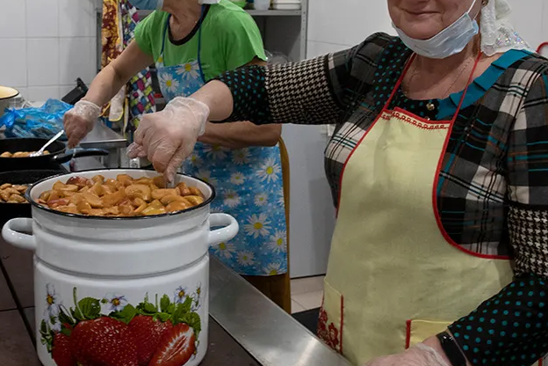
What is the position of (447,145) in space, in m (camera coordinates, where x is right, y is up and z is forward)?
(0.28, 0.06, 1.32)

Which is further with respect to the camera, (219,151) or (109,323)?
(219,151)

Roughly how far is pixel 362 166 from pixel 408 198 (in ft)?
0.36

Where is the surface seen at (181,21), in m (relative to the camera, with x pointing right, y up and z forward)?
(-0.27, 0.47, 2.25)

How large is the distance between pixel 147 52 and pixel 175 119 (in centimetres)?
112

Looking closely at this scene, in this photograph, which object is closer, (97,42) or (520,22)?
(520,22)

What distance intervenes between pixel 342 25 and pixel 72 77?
155cm

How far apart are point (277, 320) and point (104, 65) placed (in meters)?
3.00

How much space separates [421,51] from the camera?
1337 mm

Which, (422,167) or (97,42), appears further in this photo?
(97,42)

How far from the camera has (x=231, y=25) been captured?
6.97 feet

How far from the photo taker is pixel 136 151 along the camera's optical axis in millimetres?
1417

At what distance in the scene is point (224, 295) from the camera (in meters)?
1.48

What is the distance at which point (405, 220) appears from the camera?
136 centimetres

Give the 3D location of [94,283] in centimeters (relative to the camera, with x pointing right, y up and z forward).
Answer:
(-24, -14, 104)

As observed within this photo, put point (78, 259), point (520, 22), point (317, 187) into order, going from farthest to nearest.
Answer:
1. point (317, 187)
2. point (520, 22)
3. point (78, 259)

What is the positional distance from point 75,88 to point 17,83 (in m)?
0.33

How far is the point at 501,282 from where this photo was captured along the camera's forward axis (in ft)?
4.42

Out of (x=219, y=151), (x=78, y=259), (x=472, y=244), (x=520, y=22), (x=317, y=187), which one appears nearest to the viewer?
(x=78, y=259)

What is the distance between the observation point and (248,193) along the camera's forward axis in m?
2.21

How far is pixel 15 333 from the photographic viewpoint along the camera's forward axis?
1.26 m

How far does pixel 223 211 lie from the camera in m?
2.22

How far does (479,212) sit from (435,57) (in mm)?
268
